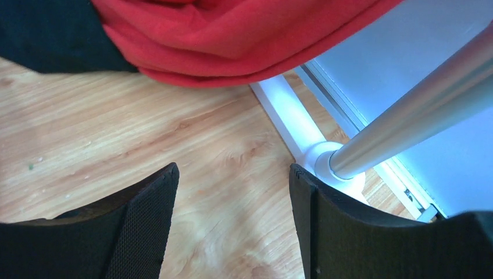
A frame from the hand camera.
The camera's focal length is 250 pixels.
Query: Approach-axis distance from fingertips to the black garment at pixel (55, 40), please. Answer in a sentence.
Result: Ignoring sideways offset, the black garment at pixel (55, 40) is ahead of the fingertips along the gripper's axis by 4.3 inches.
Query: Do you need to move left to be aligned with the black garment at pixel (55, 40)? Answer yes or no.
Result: yes
